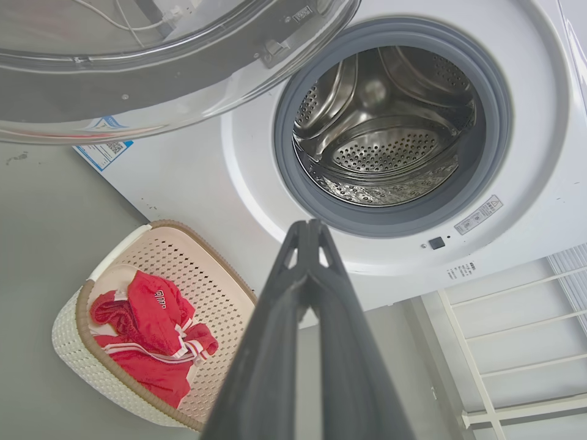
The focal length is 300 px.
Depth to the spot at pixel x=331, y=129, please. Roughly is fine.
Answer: Estimated at 83 centimetres.
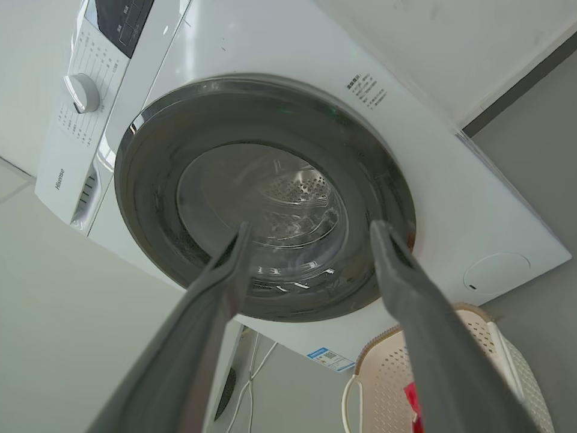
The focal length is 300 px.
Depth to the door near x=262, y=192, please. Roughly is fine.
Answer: Estimated at 56 centimetres.
